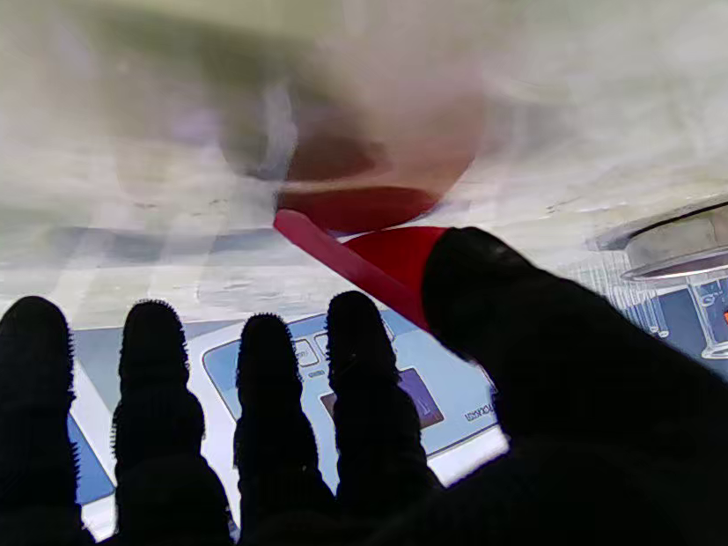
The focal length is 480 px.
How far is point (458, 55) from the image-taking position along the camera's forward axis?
7.9 cm

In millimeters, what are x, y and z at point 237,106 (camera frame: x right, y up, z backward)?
(-22, 29, -80)

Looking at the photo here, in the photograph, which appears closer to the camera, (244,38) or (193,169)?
(244,38)

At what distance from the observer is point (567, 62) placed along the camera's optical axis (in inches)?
3.49

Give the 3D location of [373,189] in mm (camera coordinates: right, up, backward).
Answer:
(2, 22, -129)

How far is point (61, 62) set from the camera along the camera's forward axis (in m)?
0.059

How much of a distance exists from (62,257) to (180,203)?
60mm

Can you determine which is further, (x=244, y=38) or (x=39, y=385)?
(x=39, y=385)

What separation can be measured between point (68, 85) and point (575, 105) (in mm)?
97

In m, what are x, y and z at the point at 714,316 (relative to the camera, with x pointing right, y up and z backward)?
(0.638, -0.079, -1.010)

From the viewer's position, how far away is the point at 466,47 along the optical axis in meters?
0.078

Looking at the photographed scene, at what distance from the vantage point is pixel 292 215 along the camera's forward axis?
127 mm

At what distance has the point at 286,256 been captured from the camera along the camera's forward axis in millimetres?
198

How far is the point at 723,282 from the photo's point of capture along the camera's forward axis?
1013 millimetres

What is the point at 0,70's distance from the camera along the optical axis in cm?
5.8

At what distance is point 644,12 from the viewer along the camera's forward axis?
0.259 ft

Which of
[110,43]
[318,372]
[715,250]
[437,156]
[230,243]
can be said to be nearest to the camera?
[110,43]

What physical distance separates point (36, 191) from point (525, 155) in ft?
0.391

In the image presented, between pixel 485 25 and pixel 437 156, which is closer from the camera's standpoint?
pixel 485 25

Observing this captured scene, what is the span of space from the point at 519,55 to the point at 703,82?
0.161 feet

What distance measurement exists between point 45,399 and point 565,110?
0.408ft

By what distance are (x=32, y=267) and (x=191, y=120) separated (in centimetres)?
11.3

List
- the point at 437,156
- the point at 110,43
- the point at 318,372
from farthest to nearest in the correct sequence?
the point at 318,372
the point at 437,156
the point at 110,43
